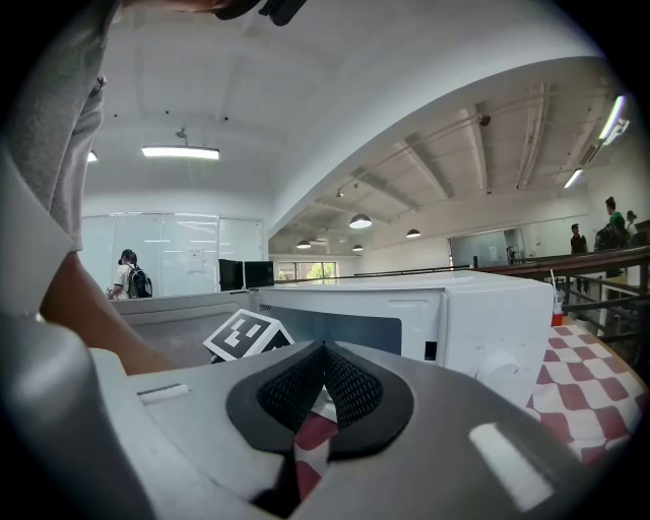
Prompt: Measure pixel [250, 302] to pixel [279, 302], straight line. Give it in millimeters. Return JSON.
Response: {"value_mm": 85}

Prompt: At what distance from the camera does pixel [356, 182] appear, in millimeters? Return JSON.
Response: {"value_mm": 3427}

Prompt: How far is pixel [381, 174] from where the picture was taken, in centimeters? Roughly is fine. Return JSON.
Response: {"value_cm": 335}

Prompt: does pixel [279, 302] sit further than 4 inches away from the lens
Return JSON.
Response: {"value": true}

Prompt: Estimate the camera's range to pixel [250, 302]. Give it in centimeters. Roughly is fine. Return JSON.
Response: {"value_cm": 30}

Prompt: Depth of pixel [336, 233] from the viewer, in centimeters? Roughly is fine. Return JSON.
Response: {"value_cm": 531}

